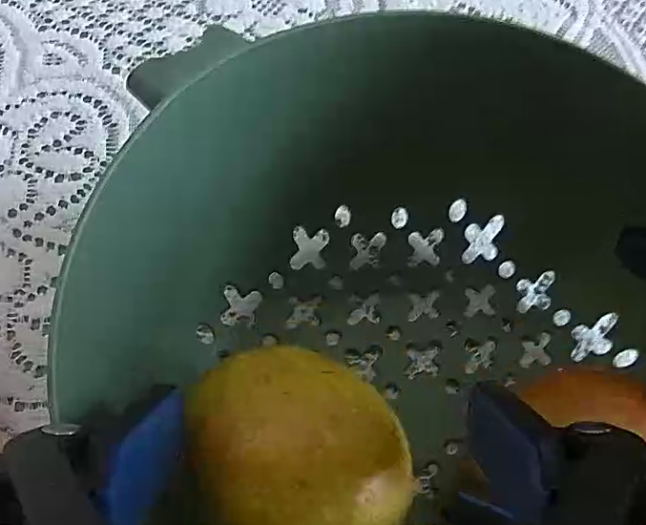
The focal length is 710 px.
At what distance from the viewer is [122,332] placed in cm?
17.3

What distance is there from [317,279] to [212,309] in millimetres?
40

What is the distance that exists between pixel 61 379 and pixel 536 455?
0.094m

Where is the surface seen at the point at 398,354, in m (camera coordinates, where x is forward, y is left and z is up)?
(0.234, -0.025, -0.030)

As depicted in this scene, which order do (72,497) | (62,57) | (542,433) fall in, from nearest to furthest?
(72,497), (542,433), (62,57)

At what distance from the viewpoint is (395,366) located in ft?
0.760

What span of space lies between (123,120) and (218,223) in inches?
3.40

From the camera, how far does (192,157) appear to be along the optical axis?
184 mm

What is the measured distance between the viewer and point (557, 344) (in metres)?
0.240

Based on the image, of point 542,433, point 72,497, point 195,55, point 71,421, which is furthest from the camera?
point 195,55

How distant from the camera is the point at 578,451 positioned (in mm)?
103

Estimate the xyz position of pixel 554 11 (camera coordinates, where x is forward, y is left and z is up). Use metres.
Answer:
(0.324, -0.115, 0.123)

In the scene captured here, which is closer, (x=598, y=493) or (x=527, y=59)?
(x=598, y=493)

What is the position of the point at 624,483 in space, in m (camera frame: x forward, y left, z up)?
(0.086, -0.040, -0.030)

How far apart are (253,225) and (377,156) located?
1.82 inches

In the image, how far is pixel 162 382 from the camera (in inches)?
7.51

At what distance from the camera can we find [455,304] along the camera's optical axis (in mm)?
245

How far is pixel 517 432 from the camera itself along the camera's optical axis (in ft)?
0.380

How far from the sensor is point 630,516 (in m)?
0.079

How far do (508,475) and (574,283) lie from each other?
14.1 cm

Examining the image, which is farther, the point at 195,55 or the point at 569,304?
the point at 569,304

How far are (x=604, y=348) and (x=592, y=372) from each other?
0.058 meters

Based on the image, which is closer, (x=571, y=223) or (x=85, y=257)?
(x=85, y=257)
